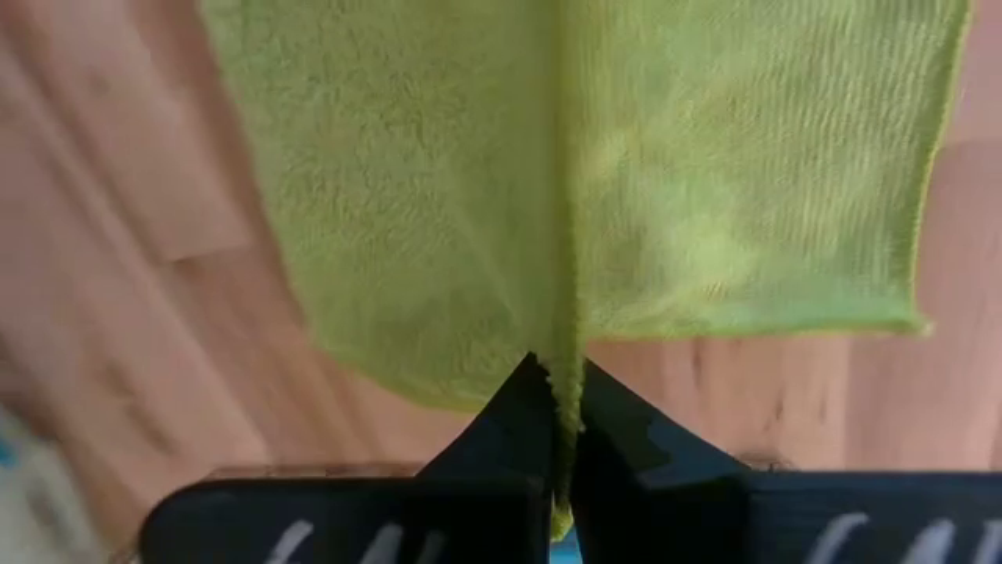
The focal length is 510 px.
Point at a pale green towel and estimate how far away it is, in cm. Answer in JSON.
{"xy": [565, 171], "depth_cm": 13.6}
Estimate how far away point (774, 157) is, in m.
0.128
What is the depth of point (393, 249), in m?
0.157
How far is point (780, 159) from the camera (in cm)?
12.8
